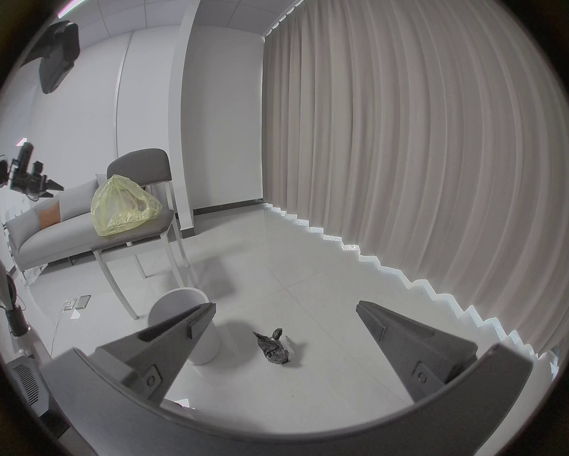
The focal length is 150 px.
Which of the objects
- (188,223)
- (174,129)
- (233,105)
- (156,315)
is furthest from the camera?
(233,105)

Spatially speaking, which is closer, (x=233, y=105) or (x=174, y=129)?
(x=174, y=129)

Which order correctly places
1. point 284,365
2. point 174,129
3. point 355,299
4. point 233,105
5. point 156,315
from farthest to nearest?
point 233,105, point 174,129, point 355,299, point 284,365, point 156,315

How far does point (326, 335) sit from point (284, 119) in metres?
2.025

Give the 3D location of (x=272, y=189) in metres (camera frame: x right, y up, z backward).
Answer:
(-0.164, 0.563, -2.133)

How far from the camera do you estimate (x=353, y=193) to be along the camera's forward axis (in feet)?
3.478

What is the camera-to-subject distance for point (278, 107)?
1.628 m

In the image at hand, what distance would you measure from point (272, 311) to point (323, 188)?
3.667 ft

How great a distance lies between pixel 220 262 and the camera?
1042 millimetres

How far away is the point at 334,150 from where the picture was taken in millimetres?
1122

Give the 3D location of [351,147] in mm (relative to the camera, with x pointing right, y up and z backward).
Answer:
(526, 633, -1058)

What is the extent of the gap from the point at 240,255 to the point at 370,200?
103.9 centimetres

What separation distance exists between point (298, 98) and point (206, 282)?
190.7cm

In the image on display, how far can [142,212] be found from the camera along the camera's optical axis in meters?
0.520

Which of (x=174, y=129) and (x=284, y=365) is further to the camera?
(x=174, y=129)

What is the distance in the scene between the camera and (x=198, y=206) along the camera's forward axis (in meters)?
1.971

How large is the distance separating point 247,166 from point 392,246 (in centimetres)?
209.9

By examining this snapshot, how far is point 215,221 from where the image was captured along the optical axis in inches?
70.55

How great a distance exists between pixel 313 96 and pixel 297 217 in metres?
1.285

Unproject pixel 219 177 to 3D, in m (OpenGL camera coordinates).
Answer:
(-0.922, 0.725, -2.009)

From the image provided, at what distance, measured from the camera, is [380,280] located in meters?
0.852

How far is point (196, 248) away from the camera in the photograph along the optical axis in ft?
3.993

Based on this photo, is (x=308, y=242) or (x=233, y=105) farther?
(x=233, y=105)
